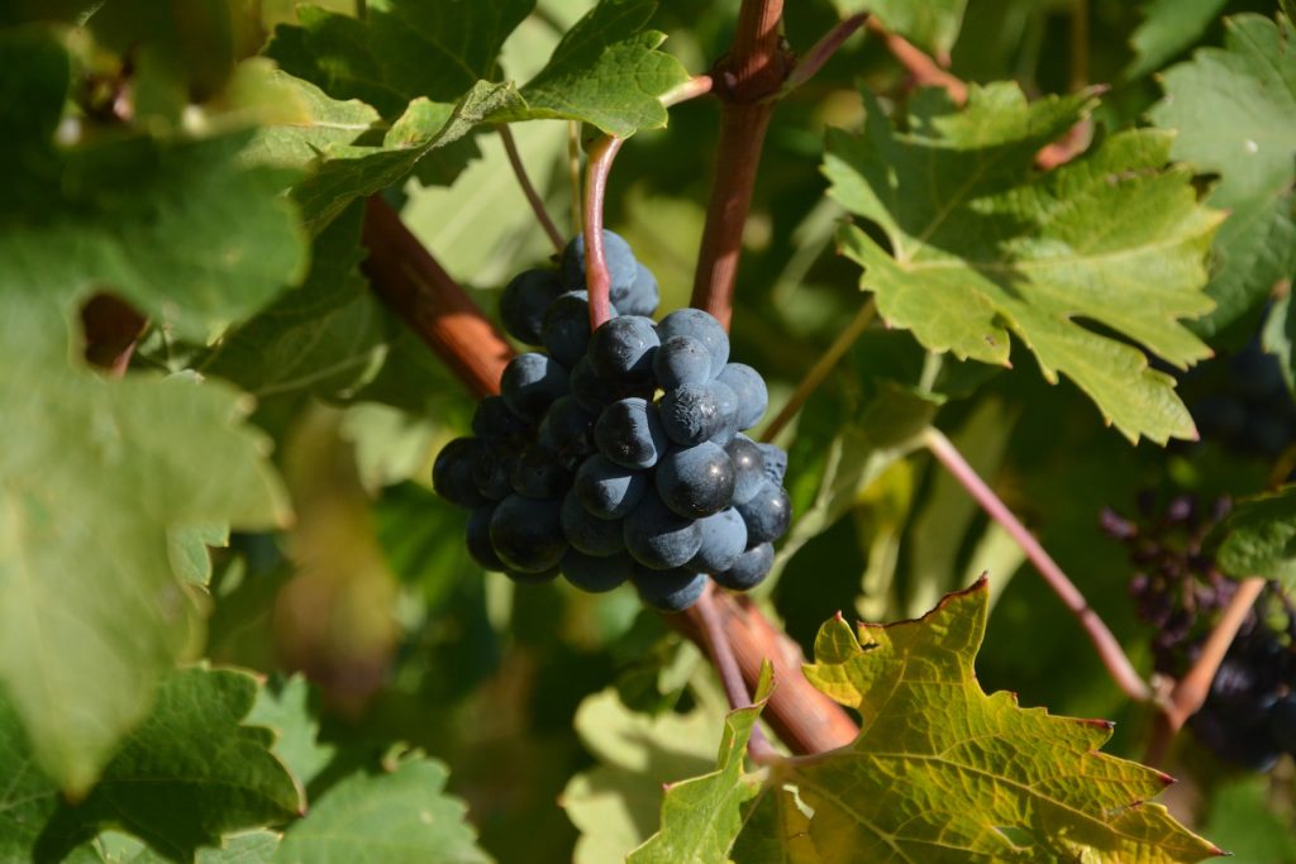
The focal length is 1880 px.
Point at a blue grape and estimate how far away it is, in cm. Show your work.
Position in the image: (696, 480)
Edge pixels: (657, 486), (733, 475)
Span in the image = √((733 − 657)² + (486 − 475)²) = 77 px
Real span ≈ 1.3 cm
Depth = focal length × real span / span in the image = 1880 × 1.3 / 77 = 31.7 cm
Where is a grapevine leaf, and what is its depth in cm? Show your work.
Position in the image: (1030, 244)
Edge pixels: (832, 135), (1205, 348)
Span in the image = √((1205 − 832)² + (348 − 135)²) = 430 px
Real span ≈ 9.0 cm
Depth = focal length × real span / span in the image = 1880 × 9.0 / 430 = 39.3 cm
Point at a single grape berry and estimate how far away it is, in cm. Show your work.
Position in the image: (528, 534)
Edge pixels: (503, 500), (551, 568)
Span in the image = √((551 − 503)² + (568 − 500)²) = 83 px
Real span ≈ 1.5 cm
Depth = focal length × real span / span in the image = 1880 × 1.5 / 83 = 34.0 cm
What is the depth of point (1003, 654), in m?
0.493
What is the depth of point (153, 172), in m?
0.267
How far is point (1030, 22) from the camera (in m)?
0.524
